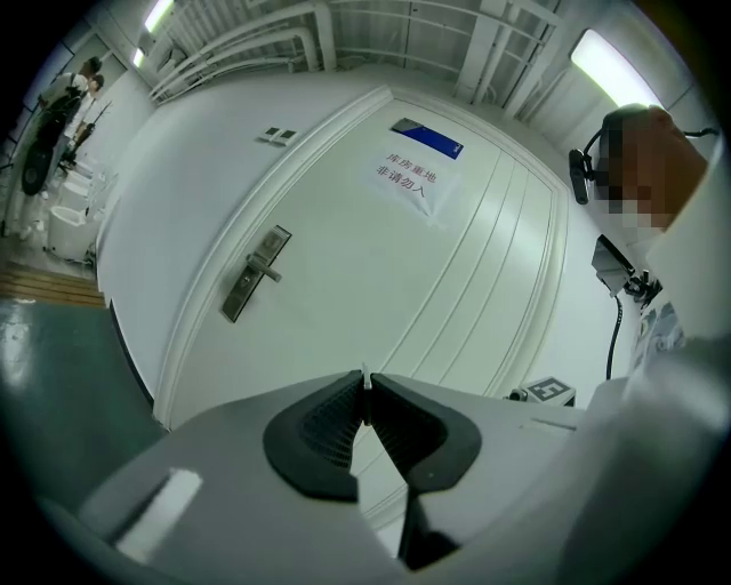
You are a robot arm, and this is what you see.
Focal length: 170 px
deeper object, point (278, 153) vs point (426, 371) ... point (278, 153)
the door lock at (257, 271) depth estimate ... 48.0 cm
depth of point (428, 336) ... 44.0 cm
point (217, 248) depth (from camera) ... 47.8 cm
